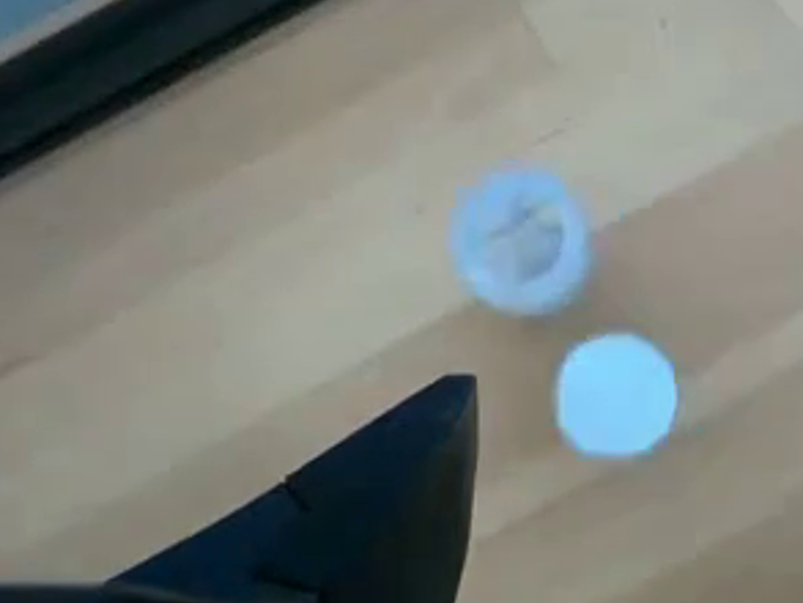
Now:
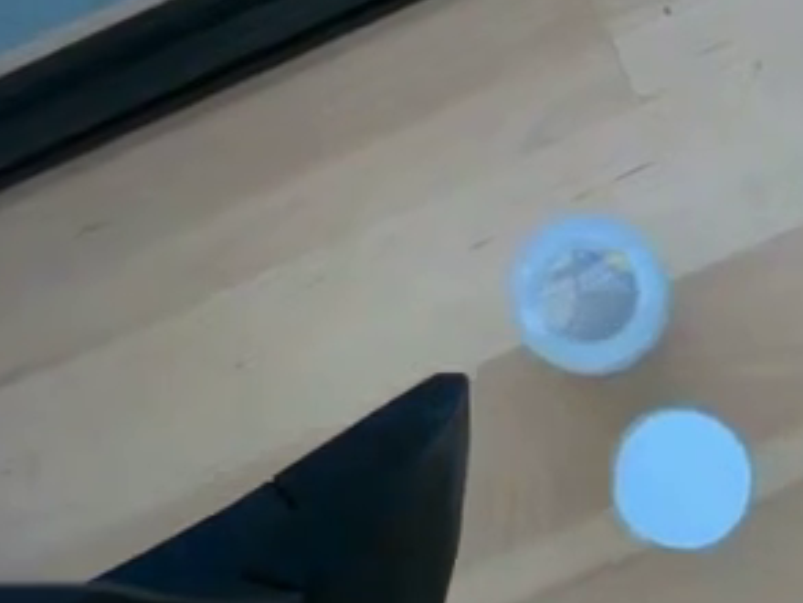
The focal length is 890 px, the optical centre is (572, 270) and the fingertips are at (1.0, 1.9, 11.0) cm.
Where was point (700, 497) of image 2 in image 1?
[634, 413]
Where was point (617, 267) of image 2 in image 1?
[549, 221]
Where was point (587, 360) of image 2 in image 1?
[527, 302]
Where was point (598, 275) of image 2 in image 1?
[530, 222]
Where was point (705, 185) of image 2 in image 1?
[624, 138]
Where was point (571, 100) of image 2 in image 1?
[494, 71]
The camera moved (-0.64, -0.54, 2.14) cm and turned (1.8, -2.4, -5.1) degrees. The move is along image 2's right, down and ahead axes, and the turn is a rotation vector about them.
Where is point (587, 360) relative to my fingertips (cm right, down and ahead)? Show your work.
Same point in image 1: (527, 302)
Lens distortion: small
With the camera's turn undone = (527, 302) rotated by (-1.8, 2.4, 5.1) degrees = (560, 327)
Parallax in y = 327 - 360 = -33 px
Pixels from centre = 327 - 270 = 57 px
Depth = (focal length * move down - pixels from centre * move ahead) / parallax = (890 * (-0.54) - 57 * 2.14) / (-33) = (-480.6 - 121.98) / (-33) = -602.58 / (-33) = 18.3 cm
Right of the camera = (x - centre x) * depth / focal length = (587 - 572) * 18.3 / 890 = 0.3 cm
Down from the camera = (y - centre y) * depth / focal length = (360 - 270) * 18.3 / 890 = 1.9 cm
From the fingertips = (right, down, depth) - fingertips = (0.3, 1.9, 18.3) - (1.0, 1.9, 11.0) = (-0.7, 0.0, 7.3) cm
Between the fingers? no
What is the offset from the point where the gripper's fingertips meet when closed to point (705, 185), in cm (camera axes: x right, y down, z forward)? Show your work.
Same point in image 1: (624, 138)
Lens distortion: small
With the camera's turn undone = (624, 138) rotated by (-1.8, 2.4, 5.1) degrees = (671, 173)
Parallax in x = 671 - 705 = -34 px
Pixels from centre = 671 - 572 = 99 px
Depth = (focal length * move right - pixels from centre * move ahead) / parallax = (890 * (-0.64) - 99 * 2.14) / (-34) = (-569.6 - 211.86) / (-34) = -781.46 / (-34) = 23.0 cm
Right of the camera = (x - centre x) * depth / focal length = (705 - 572) * 23.0 / 890 = 3.4 cm
Down from the camera = (y - centre y) * depth / focal length = (185 - 270) * 23.0 / 890 = -2.2 cm
From the fingertips = (right, down, depth) - fingertips = (3.4, -2.2, 23.0) - (1.0, 1.9, 11.0) = (2.4, -4.1, 12.0) cm
Between the fingers? no
